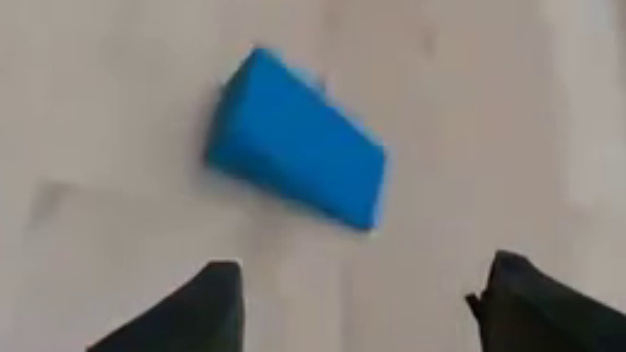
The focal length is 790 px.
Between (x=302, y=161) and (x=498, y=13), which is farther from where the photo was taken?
(x=498, y=13)

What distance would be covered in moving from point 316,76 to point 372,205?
47mm

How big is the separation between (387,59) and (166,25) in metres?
0.080

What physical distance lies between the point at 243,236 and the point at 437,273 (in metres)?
0.068

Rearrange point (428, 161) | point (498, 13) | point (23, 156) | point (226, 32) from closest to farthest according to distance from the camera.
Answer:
point (23, 156) < point (226, 32) < point (428, 161) < point (498, 13)

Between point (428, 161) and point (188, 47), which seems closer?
point (188, 47)

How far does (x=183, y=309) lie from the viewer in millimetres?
86

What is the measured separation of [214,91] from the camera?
243 mm

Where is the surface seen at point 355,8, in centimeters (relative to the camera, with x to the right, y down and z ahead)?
(1.5, -6.0, 27.9)

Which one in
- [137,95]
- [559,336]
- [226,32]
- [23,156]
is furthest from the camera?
[226,32]

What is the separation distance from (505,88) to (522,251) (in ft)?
0.208

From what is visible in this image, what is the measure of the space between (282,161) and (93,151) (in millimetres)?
53

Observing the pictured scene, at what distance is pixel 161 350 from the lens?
75mm

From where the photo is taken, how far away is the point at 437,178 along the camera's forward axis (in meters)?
0.271

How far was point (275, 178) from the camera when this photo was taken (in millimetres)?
229

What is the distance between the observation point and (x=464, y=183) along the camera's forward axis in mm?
276

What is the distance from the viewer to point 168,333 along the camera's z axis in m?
0.079

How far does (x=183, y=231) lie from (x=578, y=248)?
0.149 metres

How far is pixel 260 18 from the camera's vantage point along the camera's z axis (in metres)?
0.259

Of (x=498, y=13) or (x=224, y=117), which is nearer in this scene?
(x=224, y=117)

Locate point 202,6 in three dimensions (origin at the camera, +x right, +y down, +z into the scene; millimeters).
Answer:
(-36, -55, 251)

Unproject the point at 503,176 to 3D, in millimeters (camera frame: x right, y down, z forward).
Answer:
(68, 0, 285)

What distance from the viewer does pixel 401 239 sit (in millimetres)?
257
